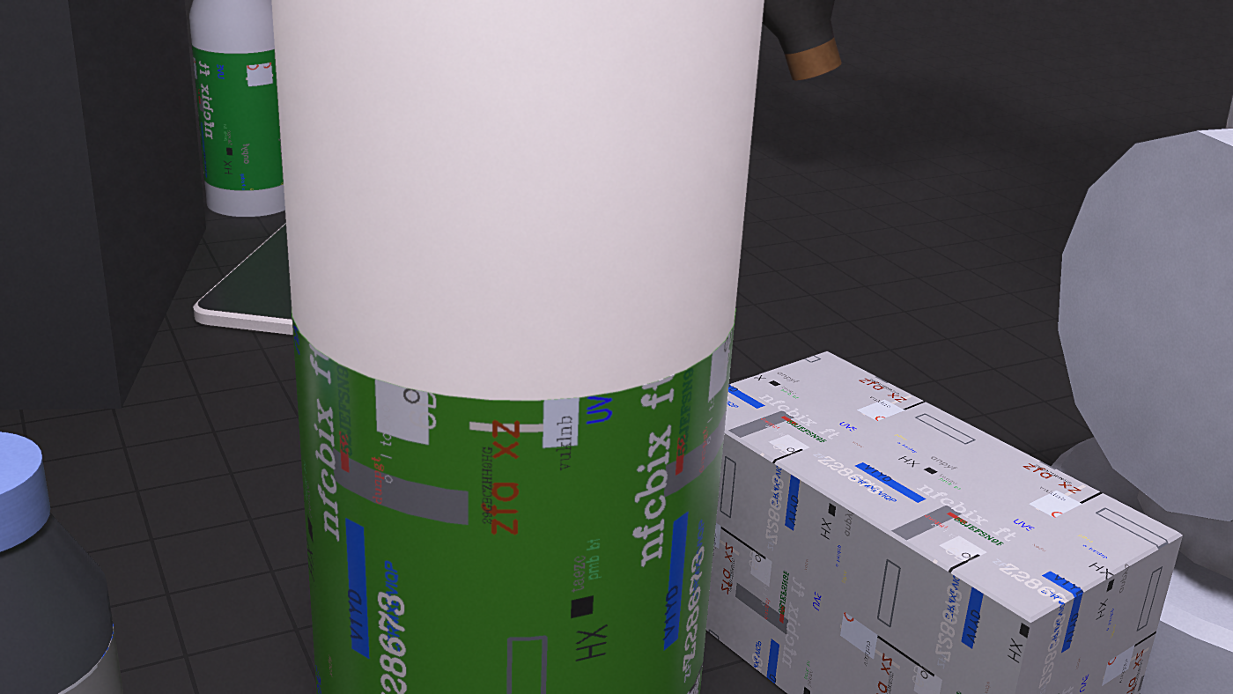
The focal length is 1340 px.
Distance of pixel [836, 533] from the lens? Round it. Answer in a sentence. -> Looking through the camera, pixel [836, 533] is about 36 cm away.
Find the depth of pixel [1185, 221]. Round it. Answer in a sentence. -> In camera coordinates, pixel [1185, 221] has a depth of 37 cm.
What is the direct line distance between the box at [919, 550] and pixel [217, 630]? Round it. Answer in a sentence. -> The box at [919, 550] and pixel [217, 630] sit about 22 cm from each other.
